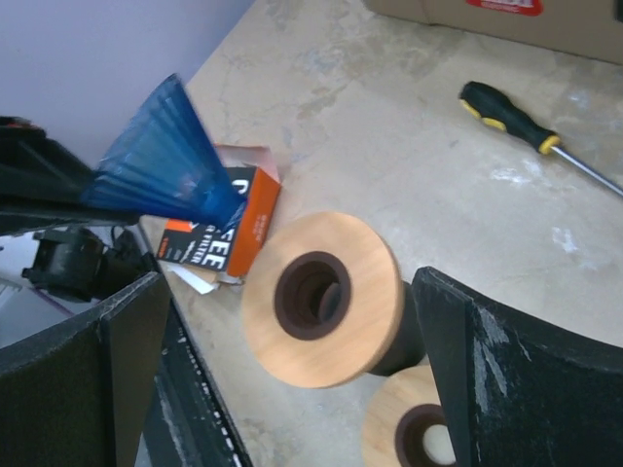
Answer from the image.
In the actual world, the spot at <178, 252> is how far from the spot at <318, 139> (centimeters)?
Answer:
22 centimeters.
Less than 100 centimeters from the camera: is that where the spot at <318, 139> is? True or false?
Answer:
True.
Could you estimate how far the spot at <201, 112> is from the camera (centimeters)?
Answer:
68 centimeters.
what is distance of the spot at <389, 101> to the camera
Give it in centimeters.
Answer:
49 centimeters.
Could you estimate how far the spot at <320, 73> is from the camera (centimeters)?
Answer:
57 centimeters.
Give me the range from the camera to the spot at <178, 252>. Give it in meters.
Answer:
0.51 meters.
